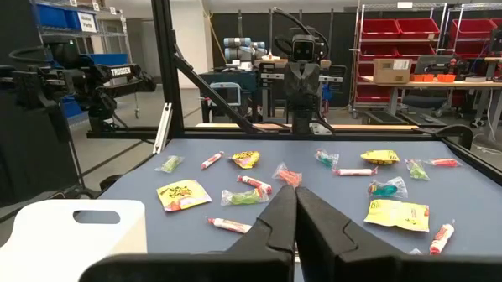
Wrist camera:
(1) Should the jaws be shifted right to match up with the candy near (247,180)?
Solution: No.
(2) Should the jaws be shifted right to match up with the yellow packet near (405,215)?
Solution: Yes.
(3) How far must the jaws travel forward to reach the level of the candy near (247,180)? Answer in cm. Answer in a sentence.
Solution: Looking down the gripper's axis, the fingertips are behind the candy near (247,180) by 36.7 cm.
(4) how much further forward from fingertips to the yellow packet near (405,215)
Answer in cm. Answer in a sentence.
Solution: Looking down the gripper's axis, the fingertips are behind the yellow packet near (405,215) by 24.2 cm.
